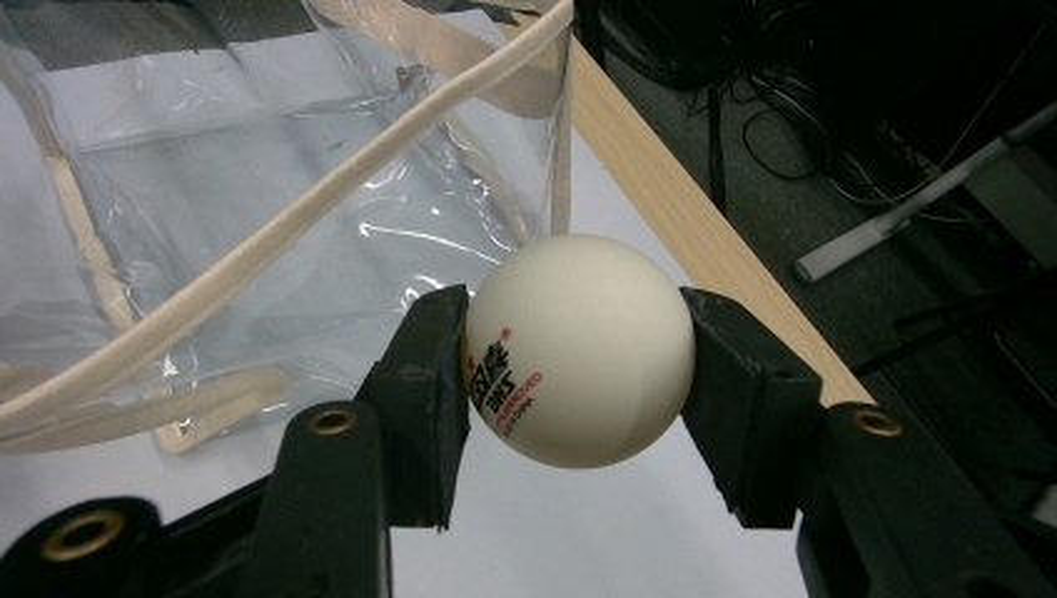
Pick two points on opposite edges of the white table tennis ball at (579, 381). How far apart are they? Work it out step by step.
True size: about 3.8 cm
Edges: (579, 235), (579, 467)
Apparent size = 467 - 235 = 232 px
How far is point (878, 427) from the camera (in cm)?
6.7
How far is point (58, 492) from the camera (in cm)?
25.0
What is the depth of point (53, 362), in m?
0.27
